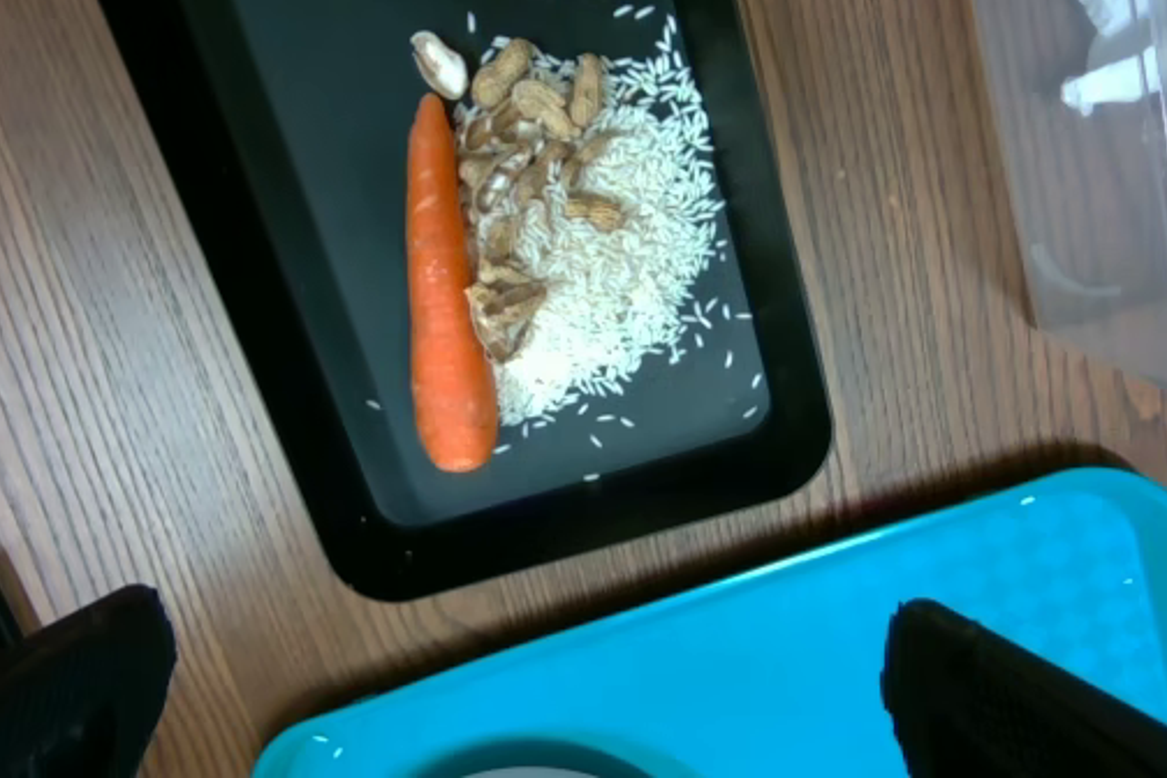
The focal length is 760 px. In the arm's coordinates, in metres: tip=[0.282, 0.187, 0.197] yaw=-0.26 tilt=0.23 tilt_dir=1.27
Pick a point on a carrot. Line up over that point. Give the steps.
Carrot: pixel (452, 383)
Spot straight below the gripper: (524, 346)
Error right in the image ≈ -0.026 m
Error up in the image ≈ -0.013 m
Image right, in the arm's axes = (cos(yaw), sin(yaw)) = (cos(-0.26), sin(-0.26)) = (0.966, -0.257)
Image up, in the arm's axes = (-sin(yaw), cos(yaw)) = (0.257, 0.966)
Move = error right × image right + error up × image up = -0.026 × (0.966, -0.257) + (-0.013) × (0.257, 0.966) = (-0.028, -0.006) m
New position = tip + move = (0.282, 0.187) + (-0.028, -0.006) = (0.254, 0.181) m
Distance to move = √((-0.028)² + (-0.006)²) = 0.029 m
Lined up before the move (within 0.02 m)? 0.029 ≥ 0.02, so no
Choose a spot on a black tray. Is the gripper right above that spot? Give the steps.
Black tray: pixel (262, 28)
Spot straight below the gripper: (524, 346)
Error right in the image ≈ -0.094 m
Error up in the image ≈ 0.109 m
Image right, in the arm's axes = (cos(yaw), sin(yaw)) = (cos(-0.26), sin(-0.26)) = (0.966, -0.257)
Image up, in the arm's axes = (-sin(yaw), cos(yaw)) = (0.257, 0.966)
Move = error right × image right + error up × image up = -0.094 × (0.966, -0.257) + 0.109 × (0.257, 0.966) = (-0.063, 0.129) m
New position = tip + move = (0.282, 0.187) + (-0.063, 0.129) = (0.219, 0.316) m
Distance to move = √((-0.063)² + 0.129²) = 0.144 m
Lined up (within 0.02 m)? 0.144 ≥ 0.02, so no
